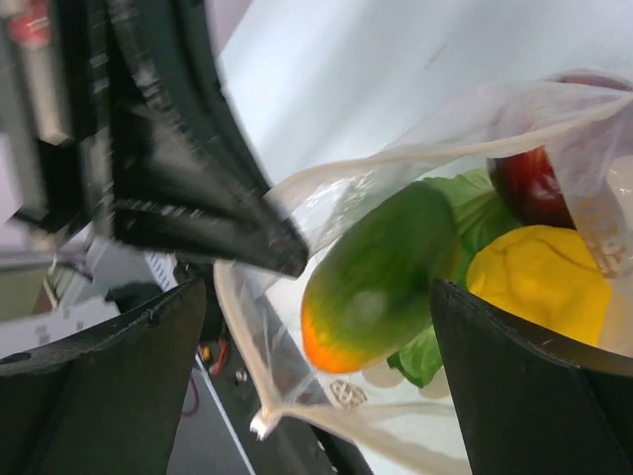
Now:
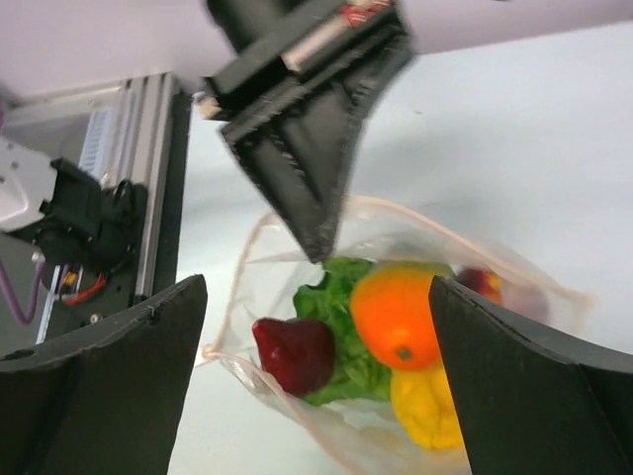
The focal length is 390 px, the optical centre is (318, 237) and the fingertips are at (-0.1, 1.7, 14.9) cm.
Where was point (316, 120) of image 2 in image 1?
[163, 147]
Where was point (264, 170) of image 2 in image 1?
[175, 233]
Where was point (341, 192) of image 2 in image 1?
[256, 195]
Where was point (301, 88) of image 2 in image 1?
[99, 145]
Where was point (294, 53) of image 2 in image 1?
[45, 125]
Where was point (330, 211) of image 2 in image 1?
[262, 223]
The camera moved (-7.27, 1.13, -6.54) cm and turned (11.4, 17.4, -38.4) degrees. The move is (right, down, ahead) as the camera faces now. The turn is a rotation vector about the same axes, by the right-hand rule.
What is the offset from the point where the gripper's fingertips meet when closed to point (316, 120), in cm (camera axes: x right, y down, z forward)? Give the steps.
Same point in image 1: (163, 147)
Lens distortion: small
With the camera's turn undone = (163, 147) rotated by (-11.4, -17.4, 38.4) degrees = (105, 90)
Parallax in x = 105 − 316 = -211 px
Pixels from centre = 105 − 318 = -213 px
Depth = (focal length × move right − pixels from centre × move ahead) ÷ parallax = (390 × (-7.27) − (-213) × (-6.54)) ÷ (-211) = (-2835.3 − 1393.02) ÷ (-211) = -4228.32 ÷ (-211) = 20.0 cm
Right of the camera = (x − centre x) × depth ÷ focal length = (316 − 318) × 20.0 ÷ 390 = -0.1 cm
Down from the camera = (y − centre y) × depth ÷ focal length = (120 − 237) × 20.0 ÷ 390 = -6.0 cm
Offset = (right, down, depth) − fingertips = (-0.1, -6.0, 20.0) − (-0.1, 1.7, 14.9) = (0.0, -7.7, 5.1) cm
Between the fingers? no
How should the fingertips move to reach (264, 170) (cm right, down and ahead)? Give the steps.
Same point in image 1: (175, 233)
Lens distortion: small
With the camera's turn undone = (175, 233) rotated by (-11.4, -17.4, 38.4) degrees = (45, 166)
Parallax in x = 45 − 264 = -219 px
Pixels from centre = 45 − 318 = -273 px
Depth = (focal length × move right − pixels from centre × move ahead) ÷ parallax = (390 × (-7.27) − (-273) × (-6.54)) ÷ (-219) = (-2835.3 − 1785.42) ÷ (-219) = -4620.72 ÷ (-219) = 21.1 cm
Right of the camera = (x − centre x) × depth ÷ focal length = (264 − 318) × 21.1 ÷ 390 = -2.9 cm
Down from the camera = (y − centre y) × depth ÷ focal length = (170 − 237) × 21.1 ÷ 390 = -3.6 cm
Offset = (right, down, depth) − fingertips = (-2.9, -3.6, 21.1) − (-0.1, 1.7, 14.9) = (-2.8, -5.3, 6.2) cm
Between the fingers? no
